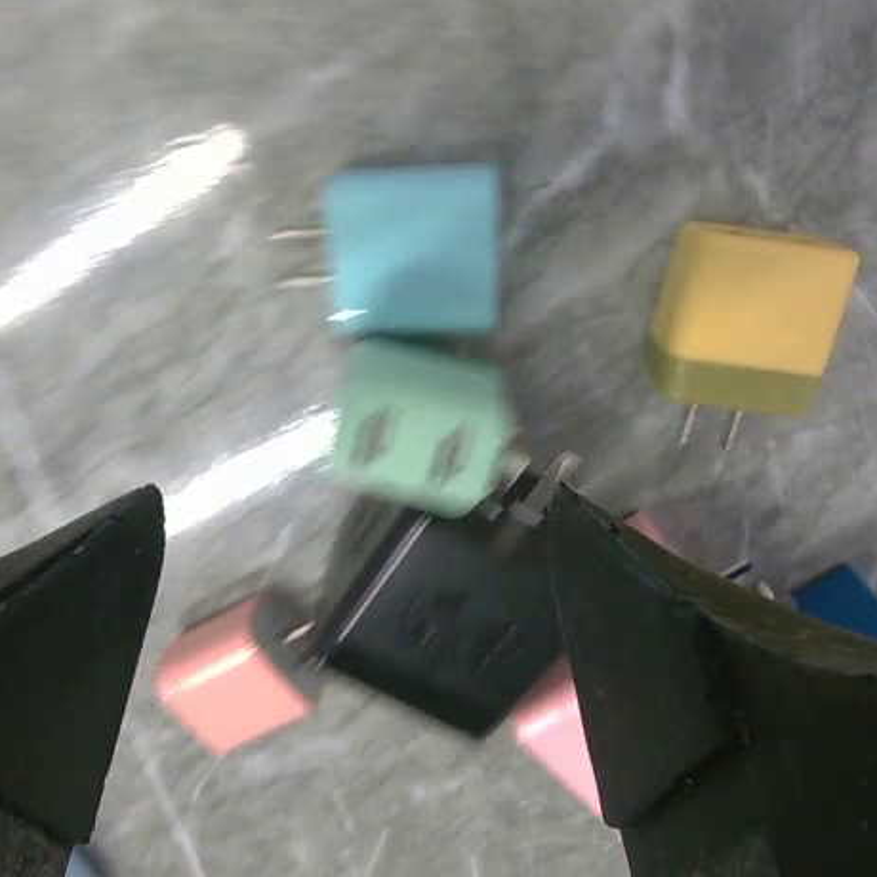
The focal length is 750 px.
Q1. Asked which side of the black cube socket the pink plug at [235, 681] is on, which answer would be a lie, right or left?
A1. right

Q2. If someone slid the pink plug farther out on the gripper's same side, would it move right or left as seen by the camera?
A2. left

